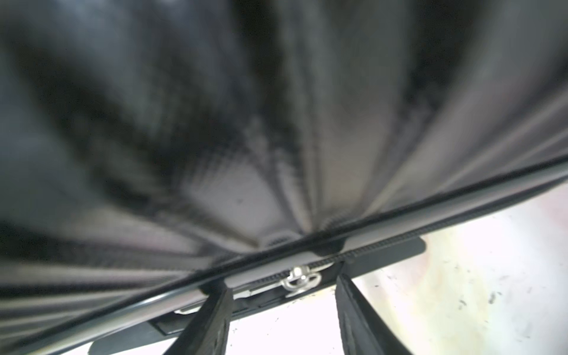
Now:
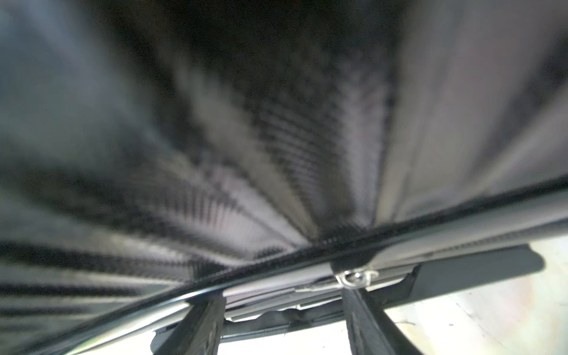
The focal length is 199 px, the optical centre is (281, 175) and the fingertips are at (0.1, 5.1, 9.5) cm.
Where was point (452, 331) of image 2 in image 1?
[377, 290]
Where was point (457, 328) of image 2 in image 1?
[380, 287]
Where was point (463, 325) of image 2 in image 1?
[385, 285]
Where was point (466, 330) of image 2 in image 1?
[387, 288]
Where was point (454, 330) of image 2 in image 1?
[378, 289]
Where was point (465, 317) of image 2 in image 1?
[386, 279]
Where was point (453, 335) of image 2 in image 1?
[377, 293]
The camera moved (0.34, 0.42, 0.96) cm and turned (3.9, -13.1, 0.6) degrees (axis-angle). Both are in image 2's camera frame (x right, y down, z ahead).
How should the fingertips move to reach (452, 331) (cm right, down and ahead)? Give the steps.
Match in image 1: (377, 290)
Lens distortion: small
With the camera's turn undone = (377, 290) rotated by (-3.9, 13.1, -0.6) degrees = (450, 328)
Parallax in y = 328 - 331 = -3 px, too small to triangulate
Depth ≈ 13.4 cm
Right of the camera ≈ 11.6 cm
Down from the camera ≈ 9.8 cm
Offset = (right, down, depth) - fingertips = (11.6, 9.8, 13.4) - (0.1, 5.1, 9.5) = (11.5, 4.7, 3.9) cm
Between the fingers? no
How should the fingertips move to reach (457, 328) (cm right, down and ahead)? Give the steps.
Match in image 1: (380, 287)
Lens distortion: small
With the camera's turn undone = (380, 287) rotated by (-3.9, 13.1, -0.6) degrees = (454, 325)
Parallax in x = 454 - 457 = -3 px, too small to triangulate
Depth ≈ 13.4 cm
Right of the camera ≈ 11.9 cm
Down from the camera ≈ 9.6 cm
Offset = (right, down, depth) - fingertips = (11.9, 9.6, 13.4) - (0.1, 5.1, 9.5) = (11.8, 4.5, 3.9) cm
Between the fingers? no
